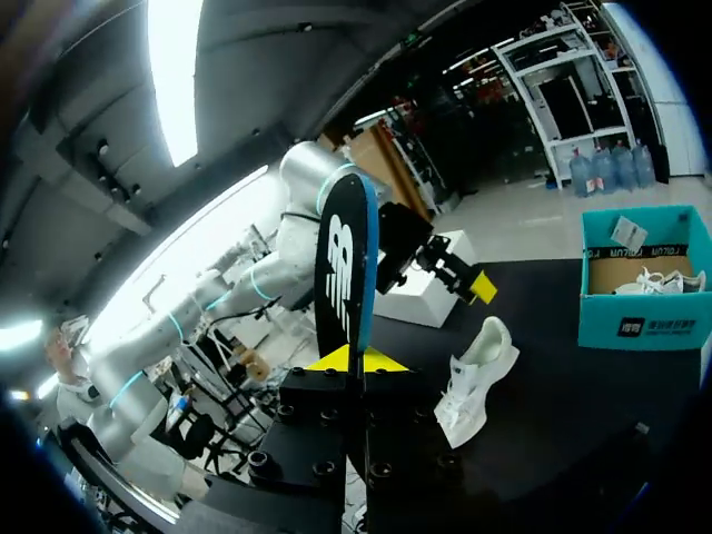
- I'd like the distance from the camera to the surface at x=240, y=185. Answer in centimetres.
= 432.0
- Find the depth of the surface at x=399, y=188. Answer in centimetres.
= 348.1
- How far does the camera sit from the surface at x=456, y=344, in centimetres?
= 55.8
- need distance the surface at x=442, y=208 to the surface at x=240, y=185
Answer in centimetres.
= 394.2
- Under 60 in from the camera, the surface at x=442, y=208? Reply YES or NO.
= NO
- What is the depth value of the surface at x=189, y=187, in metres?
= 3.797
